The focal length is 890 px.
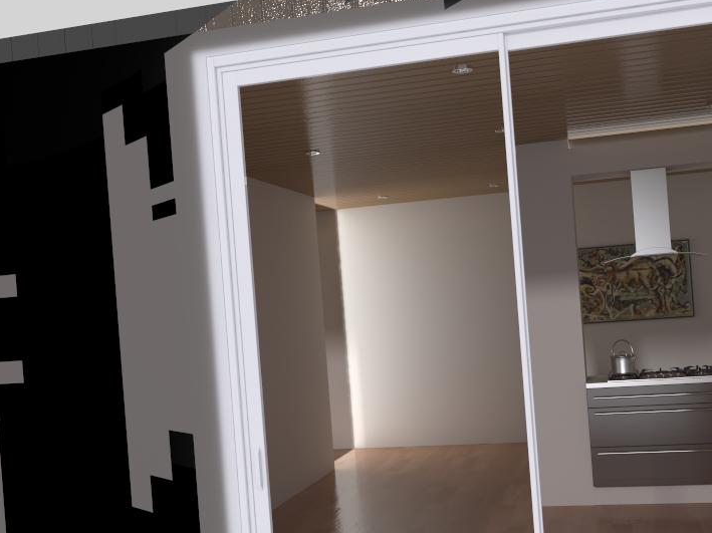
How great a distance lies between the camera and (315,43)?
3.43 meters

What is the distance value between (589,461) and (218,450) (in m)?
3.76

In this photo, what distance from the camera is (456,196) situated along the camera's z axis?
9613mm

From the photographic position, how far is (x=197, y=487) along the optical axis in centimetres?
352

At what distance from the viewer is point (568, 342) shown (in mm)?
6484

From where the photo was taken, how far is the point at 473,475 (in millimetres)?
7884

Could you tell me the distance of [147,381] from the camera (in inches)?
141

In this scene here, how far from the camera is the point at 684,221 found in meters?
9.05

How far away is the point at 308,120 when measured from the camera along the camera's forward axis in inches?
209

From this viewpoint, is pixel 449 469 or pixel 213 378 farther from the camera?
pixel 449 469

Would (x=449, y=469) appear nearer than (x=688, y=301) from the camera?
Yes

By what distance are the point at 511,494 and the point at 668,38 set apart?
4102 millimetres

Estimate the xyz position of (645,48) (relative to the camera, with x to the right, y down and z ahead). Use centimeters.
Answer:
(137, -103, 420)

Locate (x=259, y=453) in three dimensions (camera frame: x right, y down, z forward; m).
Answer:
(-0.38, 0.73, 3.48)

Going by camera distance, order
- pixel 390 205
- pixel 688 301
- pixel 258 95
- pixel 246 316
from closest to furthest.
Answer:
pixel 246 316
pixel 258 95
pixel 688 301
pixel 390 205

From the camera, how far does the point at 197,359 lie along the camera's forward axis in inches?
139

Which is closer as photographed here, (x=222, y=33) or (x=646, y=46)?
(x=222, y=33)

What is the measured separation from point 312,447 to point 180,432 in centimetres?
477

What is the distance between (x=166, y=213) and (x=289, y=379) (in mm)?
4368

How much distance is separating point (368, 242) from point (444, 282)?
0.98 metres

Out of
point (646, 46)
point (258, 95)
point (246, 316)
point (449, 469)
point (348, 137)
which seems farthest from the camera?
point (449, 469)

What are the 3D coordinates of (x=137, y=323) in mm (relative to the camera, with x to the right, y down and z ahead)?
(-876, 231, 3607)

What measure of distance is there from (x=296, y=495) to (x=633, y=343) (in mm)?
3909
